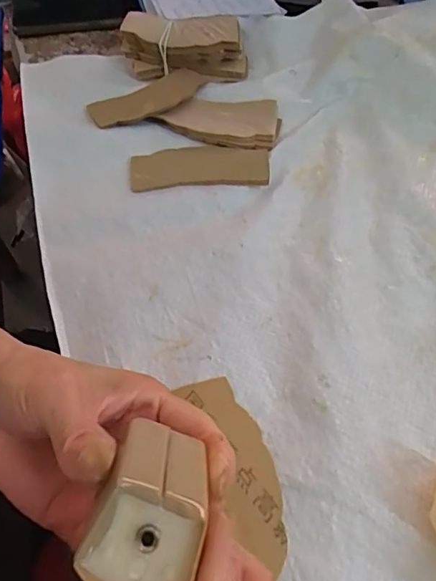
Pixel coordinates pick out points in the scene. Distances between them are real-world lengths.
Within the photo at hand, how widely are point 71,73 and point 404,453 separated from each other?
1.395 feet

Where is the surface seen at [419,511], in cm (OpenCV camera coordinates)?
(10.0, 10.8, 26.6)

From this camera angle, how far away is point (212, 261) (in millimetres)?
339

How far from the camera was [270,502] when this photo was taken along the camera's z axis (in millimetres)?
266

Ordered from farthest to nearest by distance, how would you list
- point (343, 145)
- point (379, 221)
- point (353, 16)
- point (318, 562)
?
point (353, 16) > point (343, 145) > point (379, 221) > point (318, 562)

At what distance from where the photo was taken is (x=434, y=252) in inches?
13.92

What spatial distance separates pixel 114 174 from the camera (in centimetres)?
38.1

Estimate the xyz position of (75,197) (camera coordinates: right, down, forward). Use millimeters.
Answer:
(-110, -72, 363)

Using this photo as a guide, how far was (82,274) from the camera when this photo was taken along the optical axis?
1.073ft

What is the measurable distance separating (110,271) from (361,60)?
0.321 m

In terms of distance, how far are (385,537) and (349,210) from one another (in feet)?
0.705

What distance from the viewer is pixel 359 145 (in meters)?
0.415

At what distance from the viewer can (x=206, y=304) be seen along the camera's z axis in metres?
0.321

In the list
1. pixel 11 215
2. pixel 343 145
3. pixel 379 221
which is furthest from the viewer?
pixel 11 215

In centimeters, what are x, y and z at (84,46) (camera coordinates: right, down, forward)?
(-14.3, -26.1, 48.1)

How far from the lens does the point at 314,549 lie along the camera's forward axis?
0.841 feet

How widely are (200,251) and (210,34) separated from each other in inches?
9.28

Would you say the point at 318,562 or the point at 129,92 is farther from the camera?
the point at 129,92

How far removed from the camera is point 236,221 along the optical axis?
35.9cm

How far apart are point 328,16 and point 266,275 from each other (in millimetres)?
338

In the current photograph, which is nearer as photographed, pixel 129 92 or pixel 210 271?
pixel 210 271

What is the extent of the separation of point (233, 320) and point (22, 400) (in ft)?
0.475

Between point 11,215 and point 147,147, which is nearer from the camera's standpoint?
point 147,147
